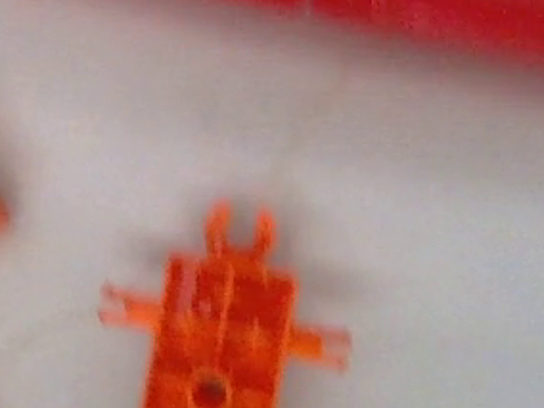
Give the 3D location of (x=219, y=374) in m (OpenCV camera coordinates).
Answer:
(-0.012, 0.040, 0.176)

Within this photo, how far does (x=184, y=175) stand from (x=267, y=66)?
0.037 meters

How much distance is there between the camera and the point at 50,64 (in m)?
0.205

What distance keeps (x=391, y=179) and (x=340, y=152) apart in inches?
0.60

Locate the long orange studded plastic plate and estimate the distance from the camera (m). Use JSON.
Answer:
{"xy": [209, 349], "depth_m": 0.177}

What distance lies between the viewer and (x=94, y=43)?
0.675ft

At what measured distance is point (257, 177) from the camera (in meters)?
0.204

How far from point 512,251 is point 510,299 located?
0.012m

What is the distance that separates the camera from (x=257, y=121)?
0.205m

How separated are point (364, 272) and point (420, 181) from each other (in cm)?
2.8

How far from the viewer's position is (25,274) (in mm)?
199

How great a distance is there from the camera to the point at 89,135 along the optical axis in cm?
20.3

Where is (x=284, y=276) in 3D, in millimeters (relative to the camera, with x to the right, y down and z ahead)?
(3, 17, 178)

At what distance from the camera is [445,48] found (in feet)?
0.683

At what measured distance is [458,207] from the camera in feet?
0.671
